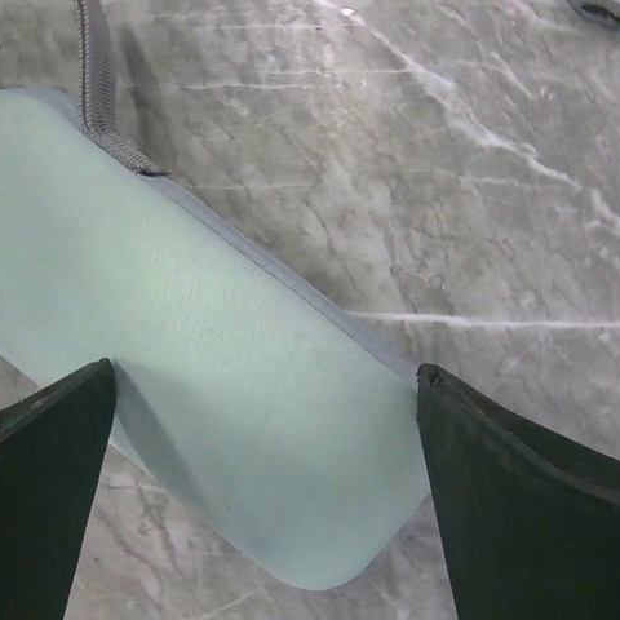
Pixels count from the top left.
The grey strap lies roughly 12.4cm from the fingertips.
